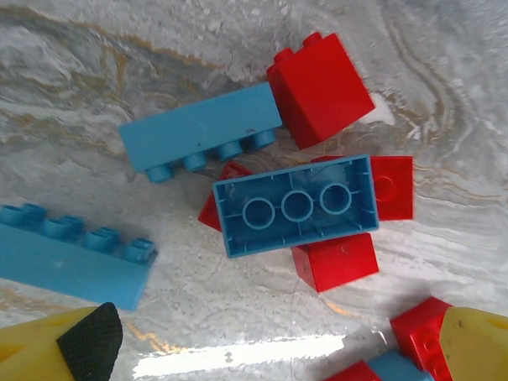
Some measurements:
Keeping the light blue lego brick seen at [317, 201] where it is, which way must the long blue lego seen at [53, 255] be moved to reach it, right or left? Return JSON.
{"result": "right"}
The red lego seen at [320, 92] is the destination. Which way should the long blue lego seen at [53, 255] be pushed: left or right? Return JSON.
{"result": "right"}
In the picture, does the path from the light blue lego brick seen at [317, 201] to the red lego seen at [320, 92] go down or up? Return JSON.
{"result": "up"}
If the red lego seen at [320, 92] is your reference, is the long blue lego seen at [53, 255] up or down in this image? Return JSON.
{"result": "down"}
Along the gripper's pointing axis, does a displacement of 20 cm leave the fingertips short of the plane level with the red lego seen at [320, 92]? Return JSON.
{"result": false}
